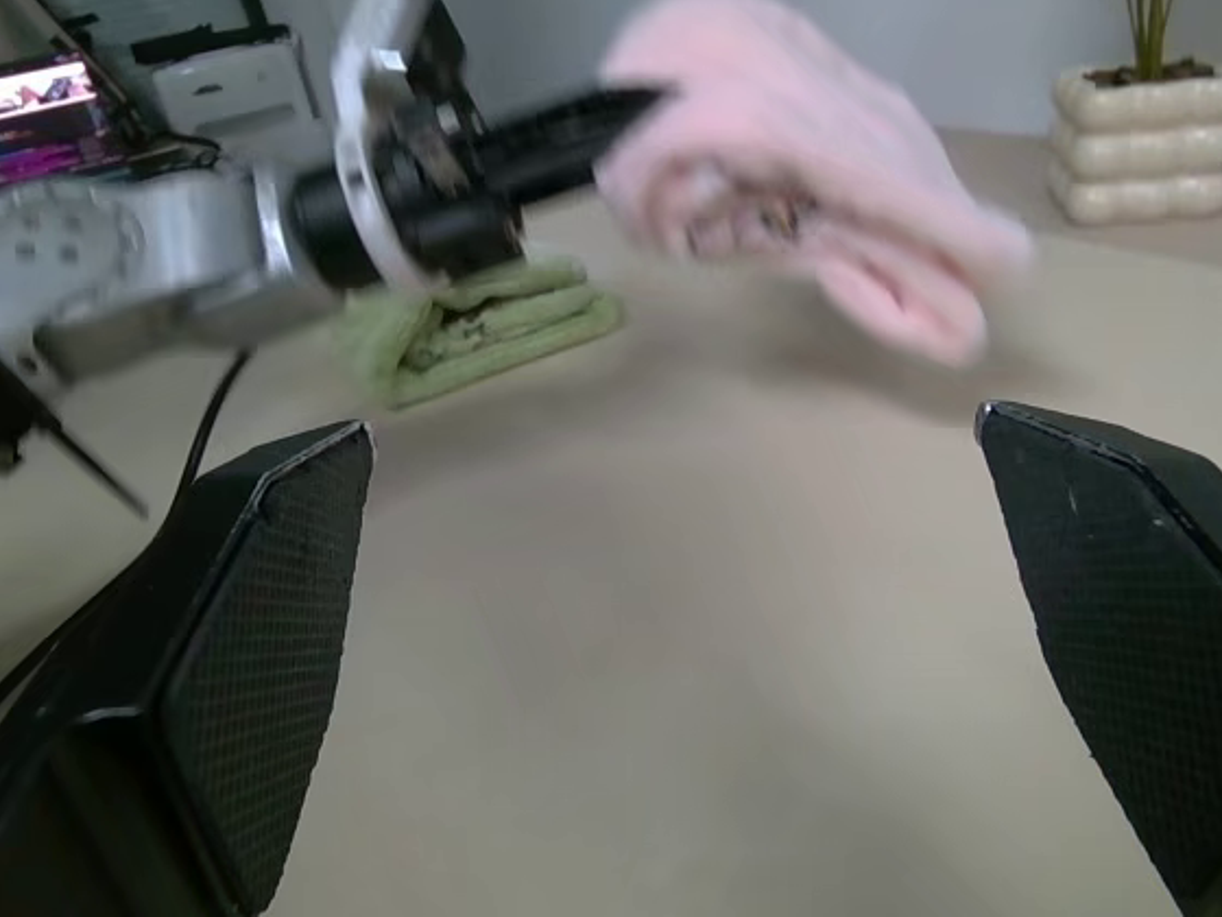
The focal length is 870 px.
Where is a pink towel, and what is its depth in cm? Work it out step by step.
Pixel: (784, 153)
Opposite edges: (602, 77), (1030, 253)
Size in pixels = sqrt((1030 - 602)**2 + (253 - 77)**2) = 463 px
True size ~ 15.9 cm
Depth = focal length * true size / size in pixels = 870 * 15.9 / 463 = 29.9 cm
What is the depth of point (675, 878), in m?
0.195
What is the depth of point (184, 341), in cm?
29.9
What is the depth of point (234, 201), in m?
0.291
